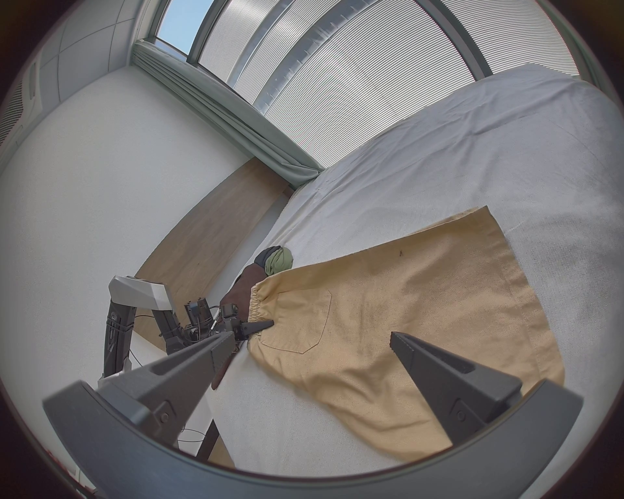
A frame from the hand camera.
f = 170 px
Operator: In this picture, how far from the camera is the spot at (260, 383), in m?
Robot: 0.274 meters
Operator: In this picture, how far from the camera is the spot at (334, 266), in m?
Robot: 0.295 meters
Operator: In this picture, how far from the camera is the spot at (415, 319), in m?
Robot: 0.163 meters
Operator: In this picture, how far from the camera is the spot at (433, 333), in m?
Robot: 0.143 meters
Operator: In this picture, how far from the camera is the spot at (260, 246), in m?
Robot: 0.959 meters
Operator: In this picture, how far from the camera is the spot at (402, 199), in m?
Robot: 0.324 meters
